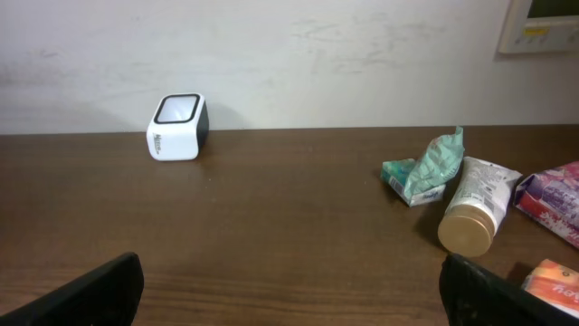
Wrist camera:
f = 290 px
finger-to-green packet gap: 31.1 centimetres
L/R of the tan cap w.r.t. gripper: right
the tan cap approach depth from fingertips: 16.9 centimetres
